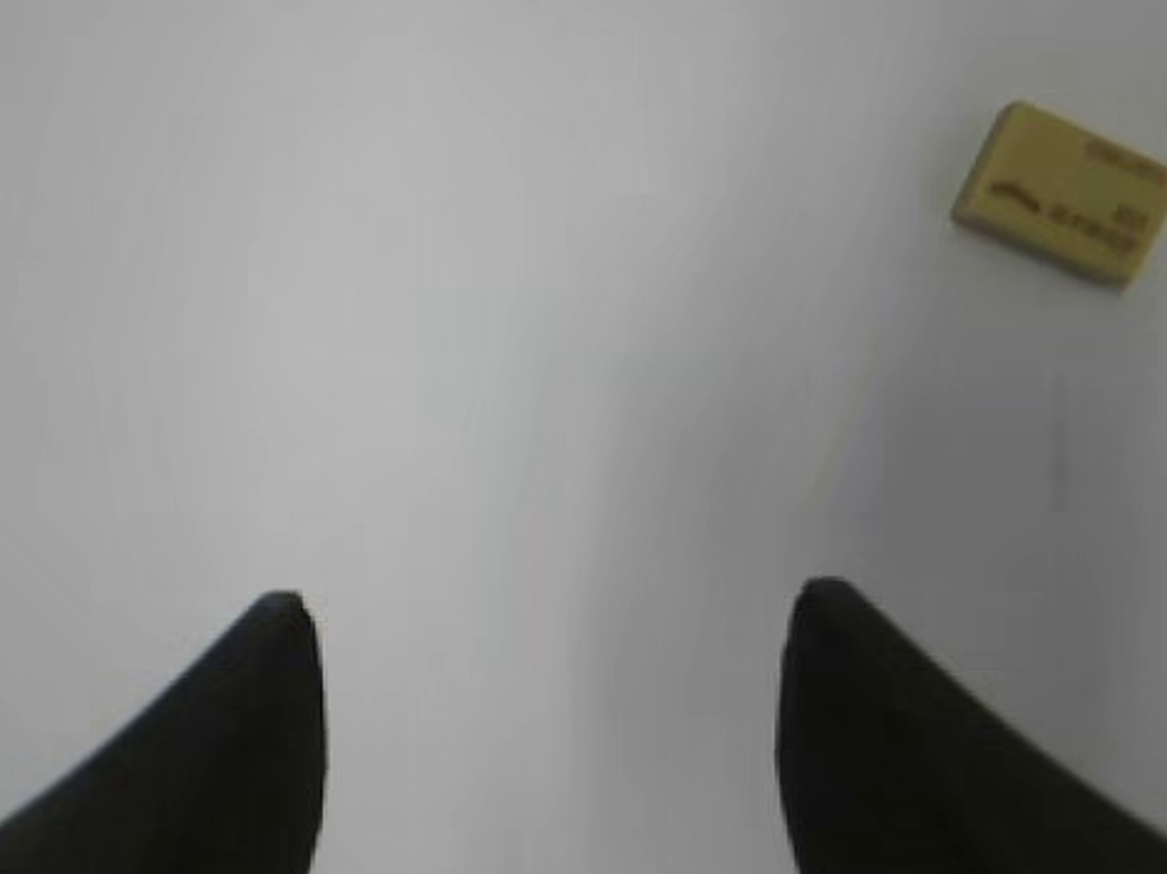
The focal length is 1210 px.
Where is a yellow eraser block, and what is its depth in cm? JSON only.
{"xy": [1058, 192], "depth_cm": 20.6}
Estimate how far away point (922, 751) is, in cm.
8.7
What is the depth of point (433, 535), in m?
0.230
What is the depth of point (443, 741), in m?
0.235
